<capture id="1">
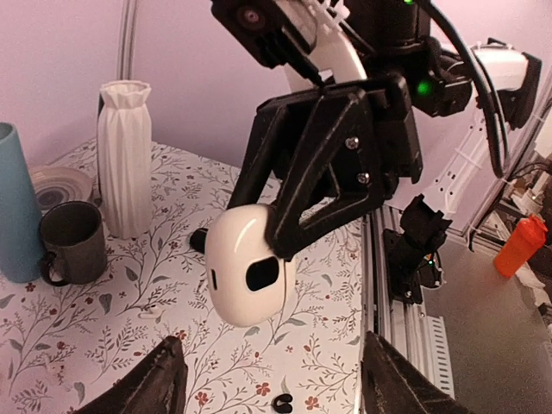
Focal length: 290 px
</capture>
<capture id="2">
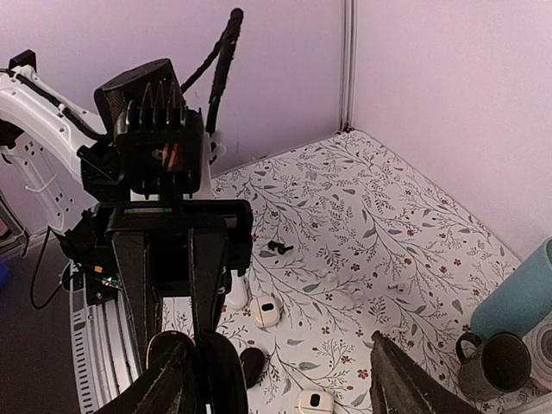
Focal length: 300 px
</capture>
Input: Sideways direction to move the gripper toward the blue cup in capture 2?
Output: Right.
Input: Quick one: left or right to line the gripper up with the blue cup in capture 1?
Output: Left.
